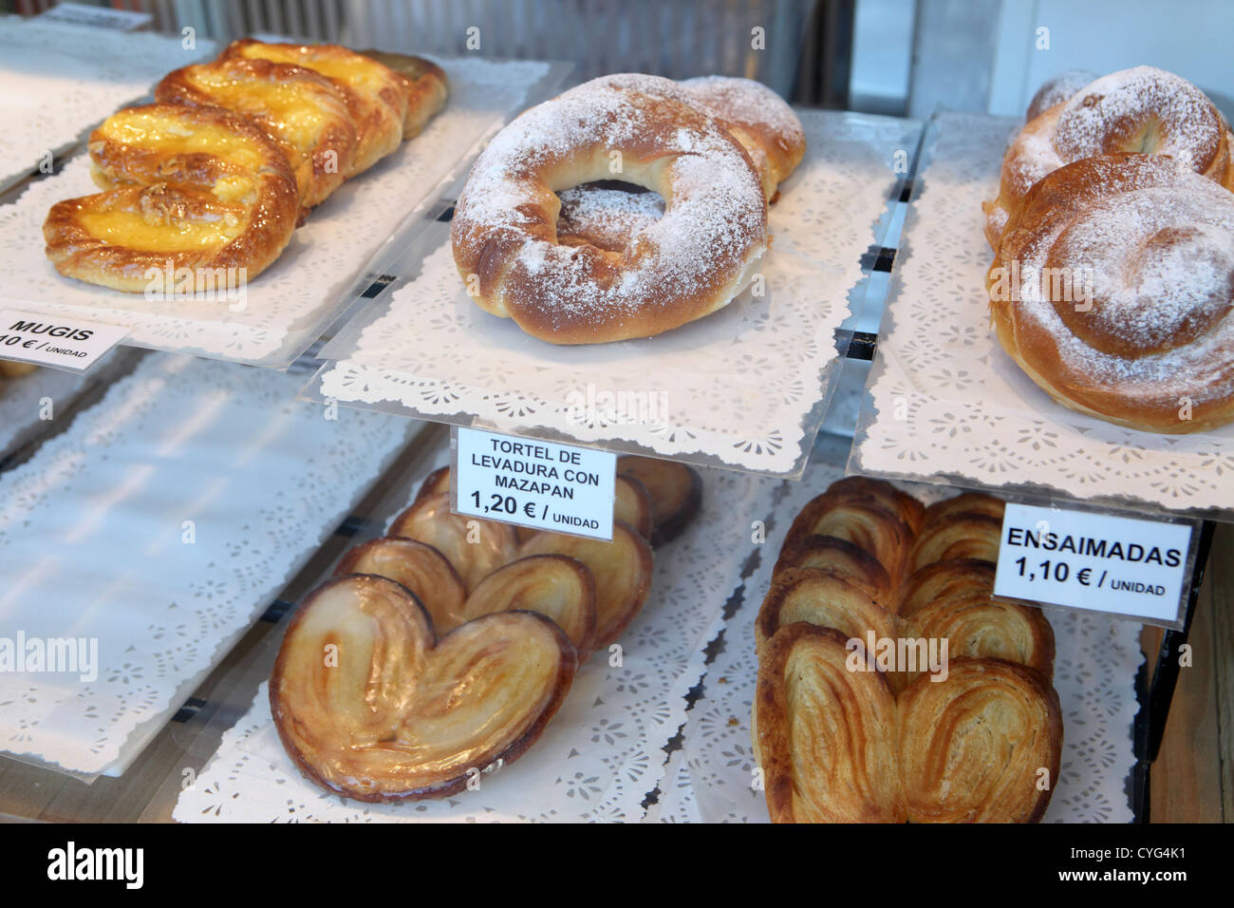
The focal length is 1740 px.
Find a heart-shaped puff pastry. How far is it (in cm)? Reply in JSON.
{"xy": [411, 690], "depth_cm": 73.4}
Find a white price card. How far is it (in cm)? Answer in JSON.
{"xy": [1093, 561], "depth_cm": 64.8}
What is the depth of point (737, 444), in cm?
65.6
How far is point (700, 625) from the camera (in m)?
0.81
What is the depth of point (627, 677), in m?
0.78
